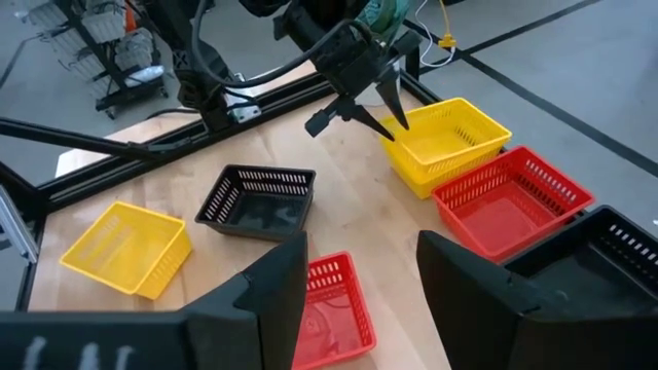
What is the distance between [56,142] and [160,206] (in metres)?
0.190

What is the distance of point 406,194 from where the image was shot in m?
0.497

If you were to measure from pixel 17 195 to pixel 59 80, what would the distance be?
3.130m

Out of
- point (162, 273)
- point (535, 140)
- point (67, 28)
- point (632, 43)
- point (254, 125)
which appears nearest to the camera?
point (162, 273)

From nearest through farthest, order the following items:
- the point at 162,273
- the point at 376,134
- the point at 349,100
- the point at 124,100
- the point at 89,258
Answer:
the point at 349,100 → the point at 162,273 → the point at 89,258 → the point at 376,134 → the point at 124,100

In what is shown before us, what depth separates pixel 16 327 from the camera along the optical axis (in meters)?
0.036

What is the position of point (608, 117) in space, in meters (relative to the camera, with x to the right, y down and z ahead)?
(1.328, -0.335, 1.581)

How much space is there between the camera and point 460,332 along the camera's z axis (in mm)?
79

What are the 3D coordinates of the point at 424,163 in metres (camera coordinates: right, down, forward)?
(0.120, -0.030, 0.428)

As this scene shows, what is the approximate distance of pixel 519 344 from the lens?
5.8cm

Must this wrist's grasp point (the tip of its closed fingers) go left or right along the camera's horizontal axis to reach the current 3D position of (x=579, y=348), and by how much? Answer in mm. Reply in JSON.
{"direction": "right", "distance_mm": 24}

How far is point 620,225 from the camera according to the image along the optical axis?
355 mm

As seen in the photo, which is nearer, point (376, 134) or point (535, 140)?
point (376, 134)

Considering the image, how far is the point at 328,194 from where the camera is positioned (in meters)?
0.524

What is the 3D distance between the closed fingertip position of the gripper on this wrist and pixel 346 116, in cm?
33.6

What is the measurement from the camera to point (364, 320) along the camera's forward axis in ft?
1.153

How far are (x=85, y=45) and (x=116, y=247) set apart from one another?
2343 millimetres

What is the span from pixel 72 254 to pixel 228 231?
0.216 m

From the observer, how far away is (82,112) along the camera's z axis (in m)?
2.456

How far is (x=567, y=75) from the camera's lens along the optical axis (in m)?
1.824

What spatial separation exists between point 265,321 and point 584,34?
271.1 centimetres

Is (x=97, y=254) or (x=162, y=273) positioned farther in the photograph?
(x=97, y=254)

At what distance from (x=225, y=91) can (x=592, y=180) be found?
1.495m

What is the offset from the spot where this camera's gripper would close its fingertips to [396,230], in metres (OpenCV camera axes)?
(0.080, 0.041, 0.351)

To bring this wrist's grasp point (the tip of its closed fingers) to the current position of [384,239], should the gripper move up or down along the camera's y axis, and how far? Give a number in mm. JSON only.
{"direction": "down", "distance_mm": 53}

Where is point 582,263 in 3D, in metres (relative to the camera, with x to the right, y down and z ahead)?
(0.289, 0.087, 0.379)

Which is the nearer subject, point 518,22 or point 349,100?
point 349,100
